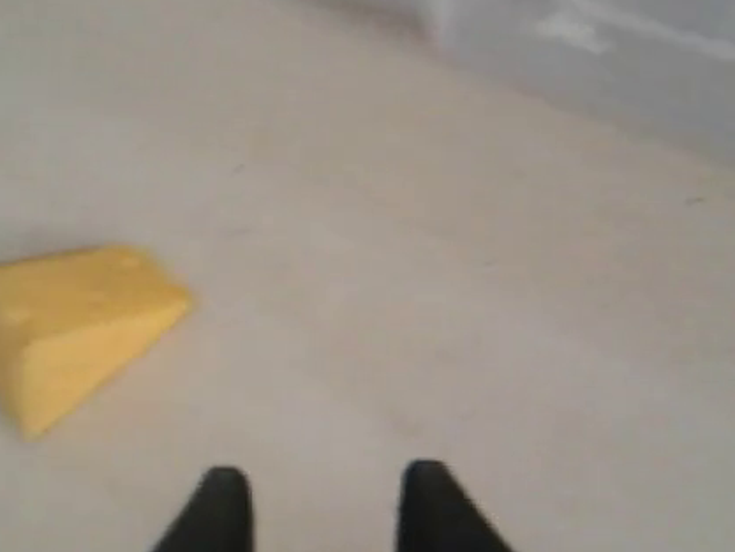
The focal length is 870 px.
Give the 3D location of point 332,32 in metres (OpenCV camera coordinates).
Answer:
(-0.015, -0.103, 0.370)

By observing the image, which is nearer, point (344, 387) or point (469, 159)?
point (344, 387)

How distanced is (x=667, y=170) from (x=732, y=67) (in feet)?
0.143

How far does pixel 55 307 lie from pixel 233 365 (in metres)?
0.062

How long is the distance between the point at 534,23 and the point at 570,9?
0.016 metres

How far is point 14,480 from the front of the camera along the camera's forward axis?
0.263 meters

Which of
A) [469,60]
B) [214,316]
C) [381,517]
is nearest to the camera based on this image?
[381,517]

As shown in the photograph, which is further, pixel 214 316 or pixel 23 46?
pixel 23 46

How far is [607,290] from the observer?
0.989 feet

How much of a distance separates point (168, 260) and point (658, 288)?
0.170 meters

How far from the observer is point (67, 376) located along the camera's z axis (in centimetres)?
26.0

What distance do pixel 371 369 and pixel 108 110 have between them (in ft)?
0.516

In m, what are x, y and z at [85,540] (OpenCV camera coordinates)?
(-0.084, 0.078, 0.254)

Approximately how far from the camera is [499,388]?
0.923ft

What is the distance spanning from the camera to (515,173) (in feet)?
1.086

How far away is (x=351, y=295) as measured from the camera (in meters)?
0.300

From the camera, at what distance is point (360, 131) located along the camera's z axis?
342mm

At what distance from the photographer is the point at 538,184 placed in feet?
1.077

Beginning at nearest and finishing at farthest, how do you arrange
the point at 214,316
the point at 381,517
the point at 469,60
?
the point at 381,517, the point at 214,316, the point at 469,60

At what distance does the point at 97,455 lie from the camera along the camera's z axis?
26.8 cm

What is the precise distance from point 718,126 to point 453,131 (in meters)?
0.095

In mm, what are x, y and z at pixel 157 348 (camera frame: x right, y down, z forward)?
(-70, 24, 288)

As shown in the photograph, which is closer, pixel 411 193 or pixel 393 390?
pixel 393 390
